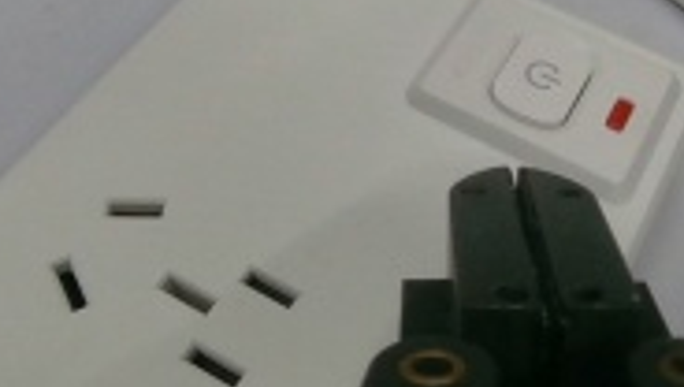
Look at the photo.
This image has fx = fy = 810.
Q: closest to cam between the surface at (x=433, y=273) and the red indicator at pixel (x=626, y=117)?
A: The surface at (x=433, y=273) and the red indicator at pixel (x=626, y=117) differ in depth, and the closer of them is the surface at (x=433, y=273).
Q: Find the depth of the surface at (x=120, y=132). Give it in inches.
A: Looking through the camera, the surface at (x=120, y=132) is about 4.9 in away.
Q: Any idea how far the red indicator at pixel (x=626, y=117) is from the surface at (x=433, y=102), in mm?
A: distance from the red indicator at pixel (x=626, y=117) to the surface at (x=433, y=102) is roughly 31 mm
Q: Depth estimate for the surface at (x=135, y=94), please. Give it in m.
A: The camera is separated from the surface at (x=135, y=94) by 0.129 m.
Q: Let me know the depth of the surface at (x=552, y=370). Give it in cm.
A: Seen from the camera, the surface at (x=552, y=370) lies at a depth of 7.6 cm.
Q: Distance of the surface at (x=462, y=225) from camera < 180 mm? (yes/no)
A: yes
